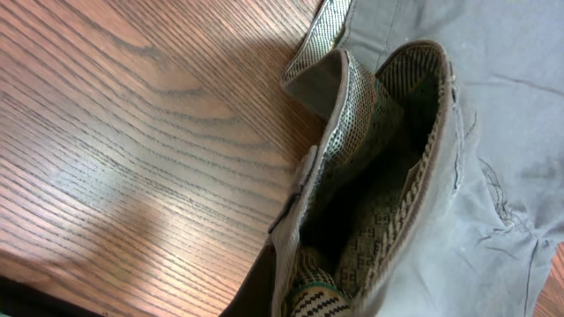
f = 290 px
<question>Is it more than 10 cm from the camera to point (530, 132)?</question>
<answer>yes</answer>
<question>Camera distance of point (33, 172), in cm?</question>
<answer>approx. 19.1 cm</answer>
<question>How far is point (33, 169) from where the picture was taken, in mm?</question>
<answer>approx. 191 mm</answer>
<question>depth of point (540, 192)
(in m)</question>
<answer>approx. 0.304 m</answer>
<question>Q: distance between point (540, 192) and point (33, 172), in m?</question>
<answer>approx. 0.460 m</answer>
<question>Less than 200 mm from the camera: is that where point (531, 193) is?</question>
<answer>no</answer>
